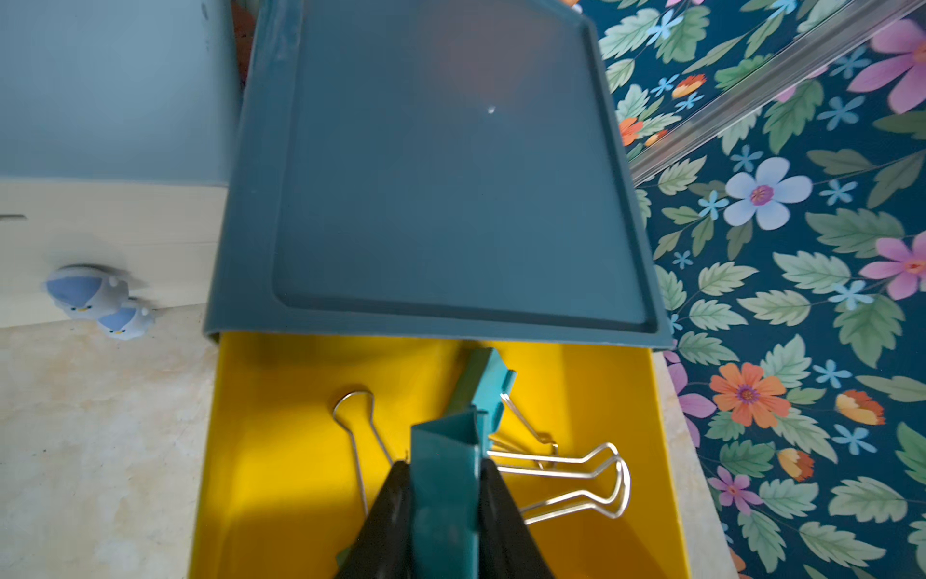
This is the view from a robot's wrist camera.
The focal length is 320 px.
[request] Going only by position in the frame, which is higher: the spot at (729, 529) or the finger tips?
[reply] the finger tips
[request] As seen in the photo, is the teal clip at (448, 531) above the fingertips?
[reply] no
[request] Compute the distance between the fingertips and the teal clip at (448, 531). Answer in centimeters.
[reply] 1.9
